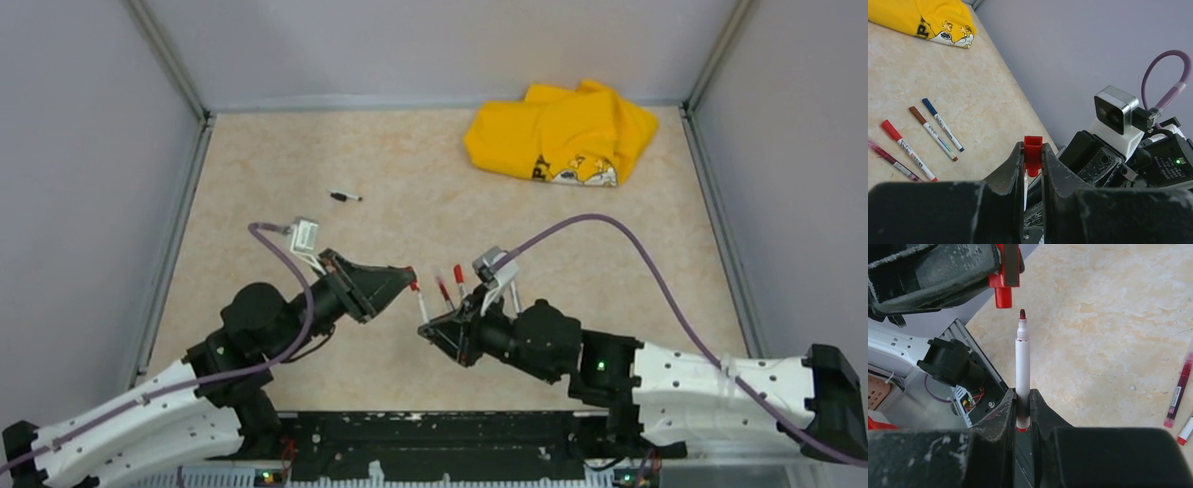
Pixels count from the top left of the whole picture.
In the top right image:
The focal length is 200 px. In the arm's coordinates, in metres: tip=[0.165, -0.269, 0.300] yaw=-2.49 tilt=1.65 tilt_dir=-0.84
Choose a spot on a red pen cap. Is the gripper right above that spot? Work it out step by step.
Red pen cap: at (891, 130)
Where the gripper would land: (1034, 148)
Gap right in the image ~ -0.080 m
Gap up in the image ~ 0.142 m
Image right, in the arm's axes = (cos(yaw), sin(yaw)) = (cos(-2.49), sin(-2.49)) = (-0.795, -0.606)
Image up, in the arm's axes = (-sin(yaw), cos(yaw)) = (0.606, -0.795)
Move = gap right * image right + gap up * image up = -0.080 * (-0.795, -0.606) + 0.142 * (0.606, -0.795) = (0.150, -0.064) m
Goal = tip + move = (0.165, -0.269) + (0.150, -0.064) = (0.315, -0.333) m
Distance to move = sqrt(0.150**2 + (-0.064)**2) = 0.163 m
Lined up (within 0.02 m)? 0.163 >= 0.02, so no
